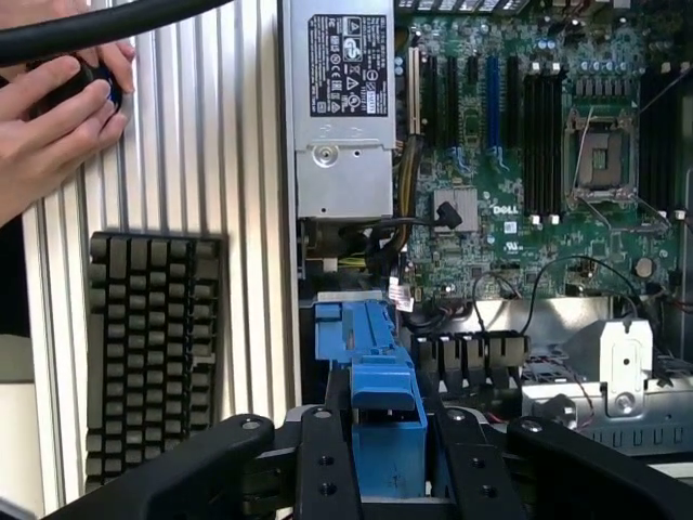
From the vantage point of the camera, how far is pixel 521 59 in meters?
0.428

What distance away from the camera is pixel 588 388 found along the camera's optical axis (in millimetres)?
373

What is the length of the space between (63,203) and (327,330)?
324mm

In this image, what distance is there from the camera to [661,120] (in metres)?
0.439

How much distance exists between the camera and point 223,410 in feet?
1.496

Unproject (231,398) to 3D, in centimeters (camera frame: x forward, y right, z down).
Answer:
(45.7, -12.4, 14.4)

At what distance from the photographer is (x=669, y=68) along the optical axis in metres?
0.421

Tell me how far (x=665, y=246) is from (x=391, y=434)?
0.481m

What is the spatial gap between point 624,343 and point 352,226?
10.23 inches

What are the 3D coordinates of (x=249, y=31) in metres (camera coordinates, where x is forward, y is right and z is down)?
(0.427, -0.098, -0.235)

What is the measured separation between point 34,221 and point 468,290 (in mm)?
450

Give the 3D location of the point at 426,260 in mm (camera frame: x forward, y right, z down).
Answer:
(438, 82, -4)

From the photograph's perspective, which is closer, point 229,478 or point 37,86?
point 229,478

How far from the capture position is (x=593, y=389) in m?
0.374

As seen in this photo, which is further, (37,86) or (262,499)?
(37,86)

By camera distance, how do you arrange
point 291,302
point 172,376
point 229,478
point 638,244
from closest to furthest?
point 229,478 < point 291,302 < point 172,376 < point 638,244

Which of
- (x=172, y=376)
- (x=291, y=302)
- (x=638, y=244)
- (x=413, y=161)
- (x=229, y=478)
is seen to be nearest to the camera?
(x=229, y=478)

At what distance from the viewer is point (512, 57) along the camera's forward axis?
0.418 meters

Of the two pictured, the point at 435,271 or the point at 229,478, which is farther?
the point at 435,271

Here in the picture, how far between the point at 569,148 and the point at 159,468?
47.0 centimetres

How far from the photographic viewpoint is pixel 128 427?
16.41 inches

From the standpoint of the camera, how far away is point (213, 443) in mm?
95

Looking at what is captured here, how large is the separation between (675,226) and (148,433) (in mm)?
587
